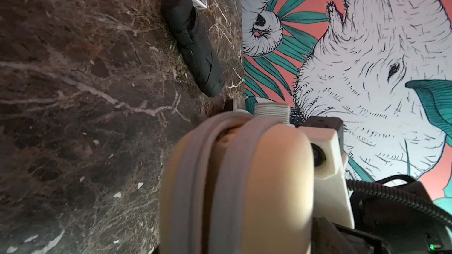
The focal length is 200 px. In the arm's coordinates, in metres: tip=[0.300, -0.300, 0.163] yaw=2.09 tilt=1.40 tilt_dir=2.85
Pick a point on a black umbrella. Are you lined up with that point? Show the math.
Black umbrella: pixel (193, 40)
Where the gripper would land, going straight down: (22, 212)
Error right in the image: about 0.116 m
Error up in the image: about 0.189 m
Image right, in the arm's axes = (cos(yaw), sin(yaw)) = (cos(2.09), sin(2.09)) = (-0.496, 0.868)
Image up, in the arm's axes = (-sin(yaw), cos(yaw)) = (-0.868, -0.496)
Move = error right * image right + error up * image up = 0.116 * (-0.496, 0.868) + 0.189 * (-0.868, -0.496) = (-0.222, 0.007) m
New position = tip + move = (0.300, -0.300) + (-0.222, 0.007) = (0.078, -0.293) m
Distance to move = sqrt((-0.222)^2 + 0.007^2) = 0.222 m
Lined up (within 0.02 m)? 0.222 >= 0.02, so no
